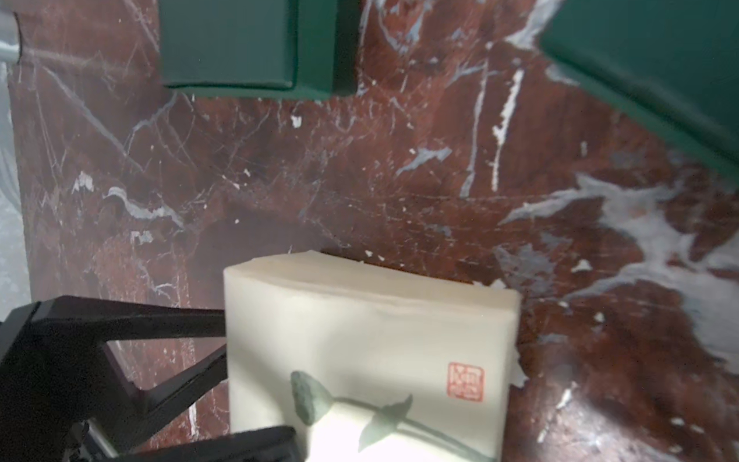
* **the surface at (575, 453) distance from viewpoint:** 11 cm
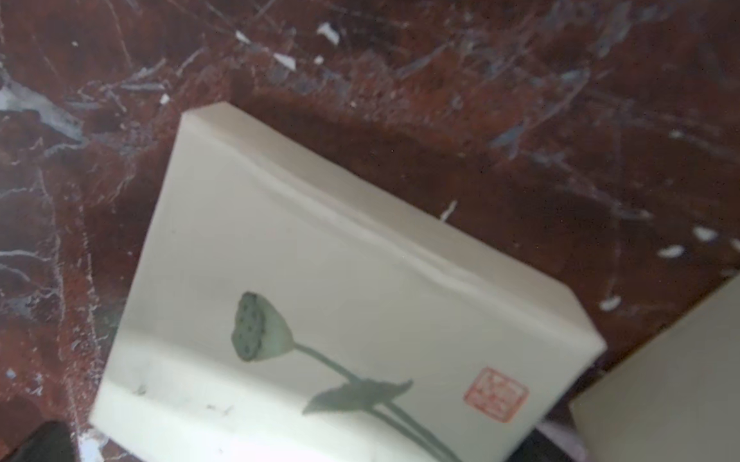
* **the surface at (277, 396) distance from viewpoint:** 10 cm
